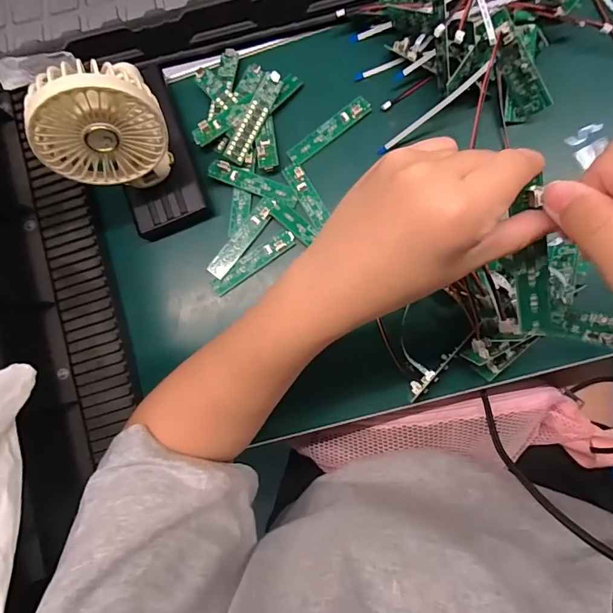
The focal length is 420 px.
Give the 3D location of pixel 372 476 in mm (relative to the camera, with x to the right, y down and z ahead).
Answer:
(58, 149, 370)

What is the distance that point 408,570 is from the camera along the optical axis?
0.225 meters

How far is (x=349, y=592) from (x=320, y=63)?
0.406m

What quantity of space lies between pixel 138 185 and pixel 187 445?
221mm

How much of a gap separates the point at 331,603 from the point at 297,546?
56 millimetres

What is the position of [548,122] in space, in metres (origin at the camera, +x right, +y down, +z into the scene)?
(0.220, -0.168, 0.384)

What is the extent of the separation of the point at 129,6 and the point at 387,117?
274mm

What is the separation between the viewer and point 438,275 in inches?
6.93

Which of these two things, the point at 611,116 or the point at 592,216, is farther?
the point at 611,116

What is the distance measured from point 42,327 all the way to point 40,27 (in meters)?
0.295

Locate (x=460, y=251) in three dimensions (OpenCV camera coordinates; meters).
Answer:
(0.062, -0.022, 0.170)

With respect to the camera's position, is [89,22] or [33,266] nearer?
[33,266]

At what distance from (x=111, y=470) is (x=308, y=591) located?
0.451ft

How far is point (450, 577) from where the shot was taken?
228mm

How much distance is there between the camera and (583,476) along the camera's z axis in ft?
1.406

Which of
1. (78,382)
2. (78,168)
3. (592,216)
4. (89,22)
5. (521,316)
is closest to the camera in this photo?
(592,216)

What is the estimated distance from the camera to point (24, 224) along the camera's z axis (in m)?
0.376

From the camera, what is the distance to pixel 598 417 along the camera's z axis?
45.8 cm

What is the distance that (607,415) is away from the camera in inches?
17.93

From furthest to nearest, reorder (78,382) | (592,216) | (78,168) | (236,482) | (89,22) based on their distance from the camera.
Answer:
(89,22) → (78,382) → (78,168) → (236,482) → (592,216)

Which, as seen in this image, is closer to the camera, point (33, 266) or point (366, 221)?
point (366, 221)

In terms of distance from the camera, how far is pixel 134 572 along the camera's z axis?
0.202 metres

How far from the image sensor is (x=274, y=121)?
38.4 cm
